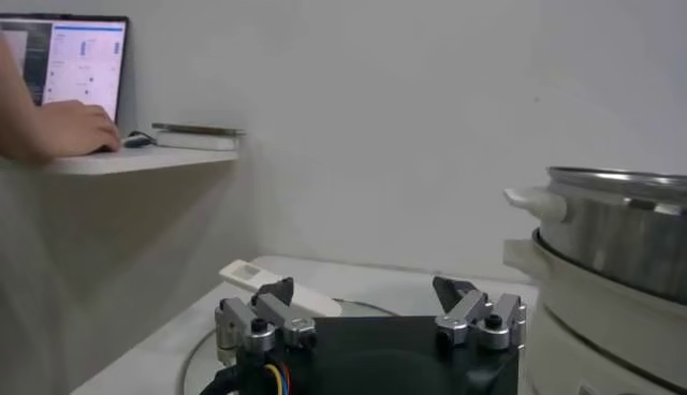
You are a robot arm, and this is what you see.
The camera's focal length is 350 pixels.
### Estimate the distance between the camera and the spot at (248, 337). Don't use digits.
Fifteen centimetres

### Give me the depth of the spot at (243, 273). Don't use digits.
Thirty-eight centimetres

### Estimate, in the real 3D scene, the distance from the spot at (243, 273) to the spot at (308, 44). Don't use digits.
Forty-four centimetres

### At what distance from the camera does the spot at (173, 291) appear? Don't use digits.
Seventy-six centimetres

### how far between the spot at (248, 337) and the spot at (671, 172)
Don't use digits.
Seventy-two centimetres

